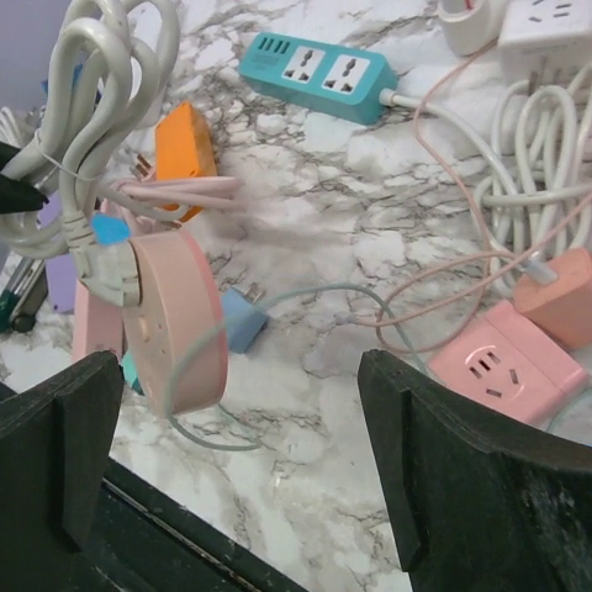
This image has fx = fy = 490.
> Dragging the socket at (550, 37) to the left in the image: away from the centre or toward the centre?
Toward the centre
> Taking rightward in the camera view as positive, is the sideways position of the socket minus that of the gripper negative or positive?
Positive
